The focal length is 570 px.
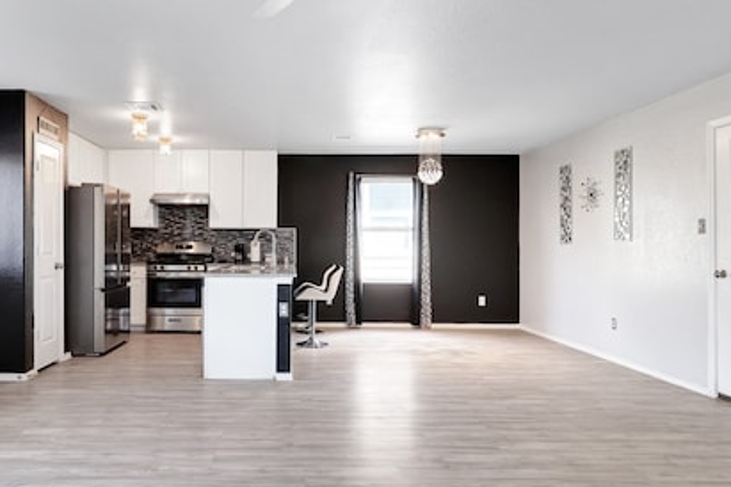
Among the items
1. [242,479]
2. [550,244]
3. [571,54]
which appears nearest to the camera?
[242,479]

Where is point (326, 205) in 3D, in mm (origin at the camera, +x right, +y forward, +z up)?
(-577, 7983, 543)

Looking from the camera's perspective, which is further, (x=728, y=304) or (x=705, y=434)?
(x=728, y=304)

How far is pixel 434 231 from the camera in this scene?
8206mm

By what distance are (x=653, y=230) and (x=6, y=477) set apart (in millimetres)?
5290

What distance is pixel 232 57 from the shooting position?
3698 millimetres

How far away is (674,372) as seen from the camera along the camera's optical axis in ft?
16.8

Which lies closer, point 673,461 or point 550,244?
point 673,461

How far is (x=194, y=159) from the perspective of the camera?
7334 millimetres

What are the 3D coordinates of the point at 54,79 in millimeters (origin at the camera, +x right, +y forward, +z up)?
(-2370, 4033, 1255)

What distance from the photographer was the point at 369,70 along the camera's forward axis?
4.08 metres

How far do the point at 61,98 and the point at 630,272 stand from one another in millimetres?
5474

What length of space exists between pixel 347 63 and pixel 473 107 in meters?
1.82

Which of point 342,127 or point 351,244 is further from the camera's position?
point 351,244

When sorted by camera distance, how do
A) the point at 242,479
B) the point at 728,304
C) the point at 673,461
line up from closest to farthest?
the point at 242,479 < the point at 673,461 < the point at 728,304

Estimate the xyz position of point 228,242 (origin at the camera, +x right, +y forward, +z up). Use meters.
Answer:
(-1.93, 7.74, 0.01)

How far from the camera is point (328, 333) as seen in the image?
24.3 feet

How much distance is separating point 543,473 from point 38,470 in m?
2.50

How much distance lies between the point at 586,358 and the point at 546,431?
2.75 meters

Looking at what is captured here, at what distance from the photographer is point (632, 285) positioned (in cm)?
573

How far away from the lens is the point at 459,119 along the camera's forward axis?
5.87m

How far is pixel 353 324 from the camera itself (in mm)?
7882

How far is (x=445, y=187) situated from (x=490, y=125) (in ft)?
6.99
